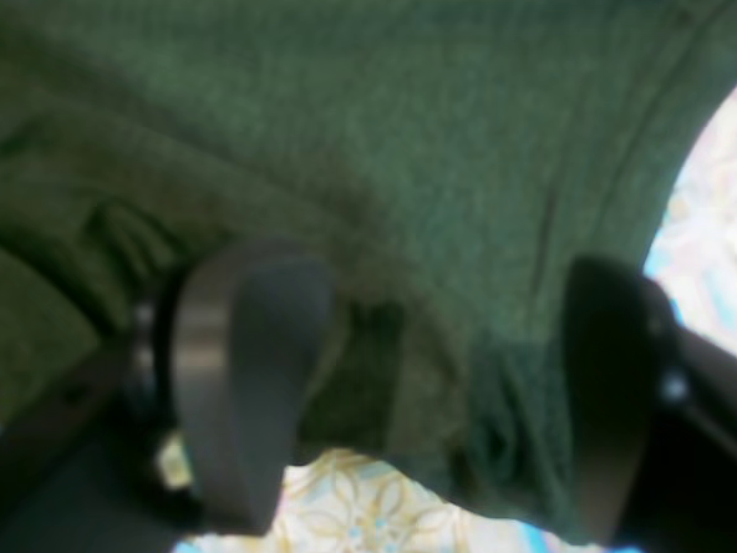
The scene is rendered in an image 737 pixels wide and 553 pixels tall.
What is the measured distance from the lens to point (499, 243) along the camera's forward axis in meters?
0.201

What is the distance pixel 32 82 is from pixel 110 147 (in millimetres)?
28

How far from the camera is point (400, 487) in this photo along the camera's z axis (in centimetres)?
20.8

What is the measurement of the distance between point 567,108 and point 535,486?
0.359ft

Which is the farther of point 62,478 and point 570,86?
point 570,86

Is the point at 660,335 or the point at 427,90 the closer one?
the point at 660,335

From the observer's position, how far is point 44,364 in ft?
0.652

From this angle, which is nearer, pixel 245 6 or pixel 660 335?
pixel 660 335

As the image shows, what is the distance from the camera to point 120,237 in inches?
7.90

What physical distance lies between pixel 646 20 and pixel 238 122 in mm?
119

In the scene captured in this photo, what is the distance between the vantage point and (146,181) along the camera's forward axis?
8.07 inches

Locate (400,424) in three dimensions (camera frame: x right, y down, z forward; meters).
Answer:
(0.010, 0.044, 0.198)

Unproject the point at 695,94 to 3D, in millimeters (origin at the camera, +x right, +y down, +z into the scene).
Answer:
(93, -52, 193)

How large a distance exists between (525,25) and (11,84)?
5.79 inches

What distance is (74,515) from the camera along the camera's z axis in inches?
2.81

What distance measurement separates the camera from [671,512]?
81mm

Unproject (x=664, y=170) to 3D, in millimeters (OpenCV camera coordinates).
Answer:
(86, -31, 195)

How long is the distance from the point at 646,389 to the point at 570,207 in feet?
0.408

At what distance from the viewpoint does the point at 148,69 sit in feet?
0.670

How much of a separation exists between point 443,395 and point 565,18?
11.2 cm

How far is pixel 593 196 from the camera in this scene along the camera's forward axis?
19.8cm
